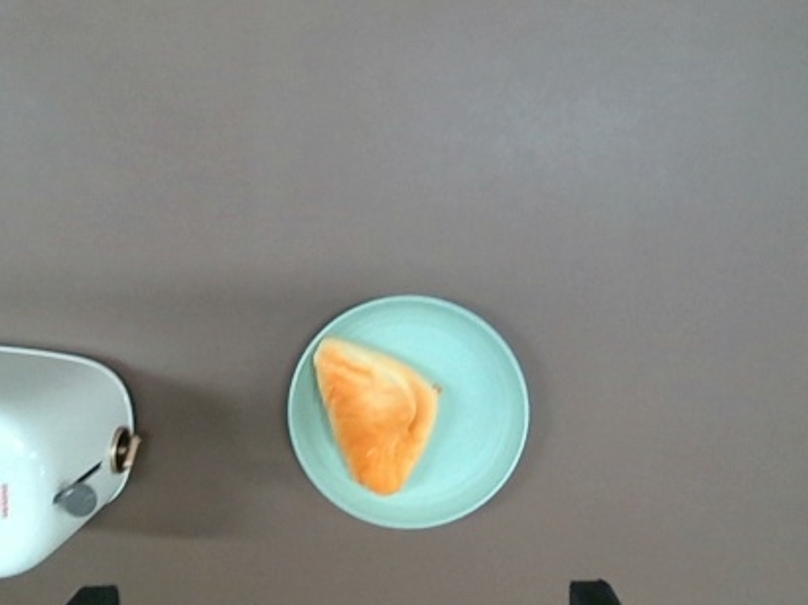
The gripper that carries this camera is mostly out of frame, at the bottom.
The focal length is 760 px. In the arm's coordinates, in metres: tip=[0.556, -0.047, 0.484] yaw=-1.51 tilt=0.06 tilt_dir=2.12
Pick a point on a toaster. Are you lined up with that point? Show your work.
Toaster: at (40, 422)
Going straight down, the gripper lands at: (423, 289)
Offset right in the image ≈ -0.265 m
Offset up in the image ≈ -0.074 m
Image right, in the arm's axes = (cos(yaw), sin(yaw)) = (cos(-1.51), sin(-1.51)) = (0.061, -0.998)
Image up, in the arm's axes = (-sin(yaw), cos(yaw)) = (0.998, 0.061)
Move = offset right × image right + offset up × image up = -0.265 × (0.061, -0.998) + (-0.074) × (0.998, 0.061) = (-0.090, 0.260) m
New position = tip + move = (0.556, -0.047) + (-0.090, 0.260) = (0.466, 0.213) m
Length of the move = √((-0.090)² + 0.260²) = 0.275 m
Lined up (within 0.02 m)? 0.275 ≥ 0.02, so no
